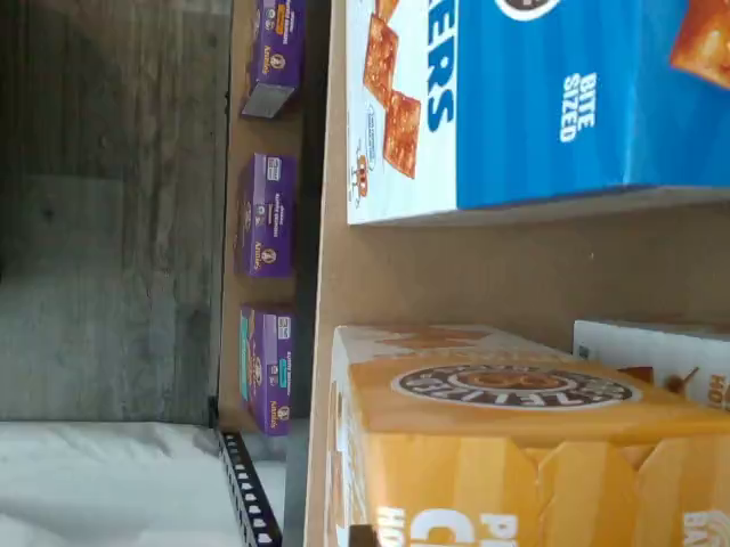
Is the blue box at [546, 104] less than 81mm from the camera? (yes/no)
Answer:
no
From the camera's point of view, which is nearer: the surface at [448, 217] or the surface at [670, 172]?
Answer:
the surface at [670, 172]
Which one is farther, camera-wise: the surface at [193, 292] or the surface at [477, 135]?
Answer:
the surface at [193, 292]
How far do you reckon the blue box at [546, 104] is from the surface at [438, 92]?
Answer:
64mm
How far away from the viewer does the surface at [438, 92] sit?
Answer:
212mm
